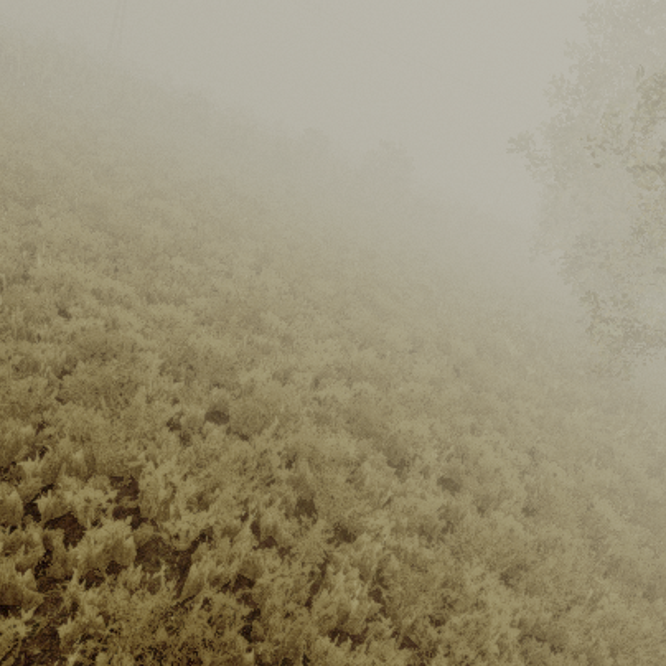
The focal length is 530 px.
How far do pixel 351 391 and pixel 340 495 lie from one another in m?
2.66

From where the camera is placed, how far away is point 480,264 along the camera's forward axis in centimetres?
2289

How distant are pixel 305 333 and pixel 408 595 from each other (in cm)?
527

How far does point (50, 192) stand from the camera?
37.6 ft

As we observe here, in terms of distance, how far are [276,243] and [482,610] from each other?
10483mm

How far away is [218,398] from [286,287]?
4375mm

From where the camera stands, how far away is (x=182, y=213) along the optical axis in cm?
1239

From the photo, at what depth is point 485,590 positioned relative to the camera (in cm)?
516

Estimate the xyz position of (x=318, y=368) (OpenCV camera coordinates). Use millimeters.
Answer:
(-198, 554, 8329)

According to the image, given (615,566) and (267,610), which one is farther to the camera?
(615,566)

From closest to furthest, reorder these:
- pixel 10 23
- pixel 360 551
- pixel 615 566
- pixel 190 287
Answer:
pixel 360 551 → pixel 615 566 → pixel 190 287 → pixel 10 23

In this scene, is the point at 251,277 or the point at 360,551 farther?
the point at 251,277

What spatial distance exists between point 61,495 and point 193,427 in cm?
196

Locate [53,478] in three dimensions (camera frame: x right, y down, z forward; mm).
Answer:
(-2555, 1343, 5046)

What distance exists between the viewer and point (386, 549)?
18.0ft

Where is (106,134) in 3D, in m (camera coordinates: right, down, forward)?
(-7.77, -6.87, 18.88)

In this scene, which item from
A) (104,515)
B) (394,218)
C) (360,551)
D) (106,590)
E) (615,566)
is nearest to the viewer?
(106,590)

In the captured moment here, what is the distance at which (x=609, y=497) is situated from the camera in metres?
7.99

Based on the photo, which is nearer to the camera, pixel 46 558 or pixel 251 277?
pixel 46 558

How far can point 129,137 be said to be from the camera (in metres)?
20.0

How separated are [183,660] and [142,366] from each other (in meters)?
3.96

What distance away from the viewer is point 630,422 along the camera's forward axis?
1040cm

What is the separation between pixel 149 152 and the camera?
1812cm
